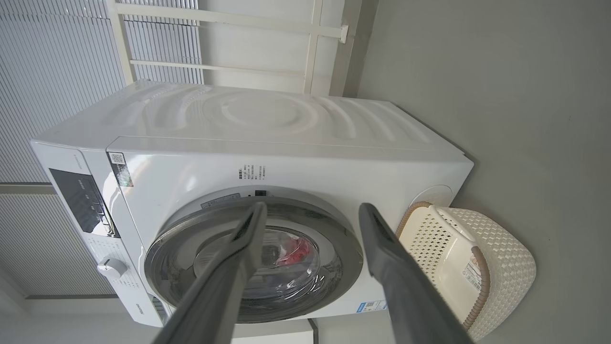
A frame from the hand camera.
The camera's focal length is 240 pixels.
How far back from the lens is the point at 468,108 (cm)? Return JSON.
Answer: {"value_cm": 51.7}
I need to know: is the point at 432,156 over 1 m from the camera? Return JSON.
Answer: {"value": false}
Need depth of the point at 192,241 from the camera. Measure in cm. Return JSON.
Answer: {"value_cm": 44.0}
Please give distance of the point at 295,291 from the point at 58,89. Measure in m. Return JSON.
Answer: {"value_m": 1.315}
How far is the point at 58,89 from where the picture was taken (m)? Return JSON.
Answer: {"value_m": 0.988}
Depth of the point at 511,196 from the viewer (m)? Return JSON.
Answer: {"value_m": 0.421}
